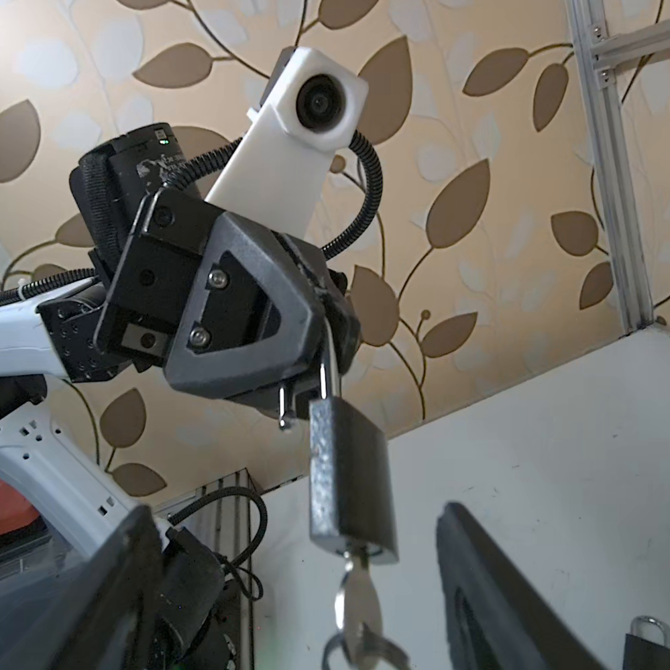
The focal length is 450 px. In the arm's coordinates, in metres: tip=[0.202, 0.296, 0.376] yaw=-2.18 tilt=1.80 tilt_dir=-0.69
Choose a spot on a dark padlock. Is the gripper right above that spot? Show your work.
Dark padlock: at (647, 658)
Going straight down, the gripper lands: below the picture
Gap right in the picture: about 0.171 m
Gap up in the picture: about 0.196 m
Picture right, in the arm's axes = (cos(yaw), sin(yaw)) = (cos(-2.18), sin(-2.18)) = (-0.572, -0.820)
Picture up, in the arm's axes = (-sin(yaw), cos(yaw)) = (0.820, -0.572)
Move = gap right * picture right + gap up * picture up = 0.171 * (-0.572, -0.820) + 0.196 * (0.820, -0.572) = (0.063, -0.252) m
Goal = tip + move = (0.202, 0.296) + (0.063, -0.252) = (0.265, 0.044) m
Length of the move = sqrt(0.063^2 + (-0.252)^2) = 0.260 m
Lined up (within 0.02 m)? 0.260 >= 0.02, so no
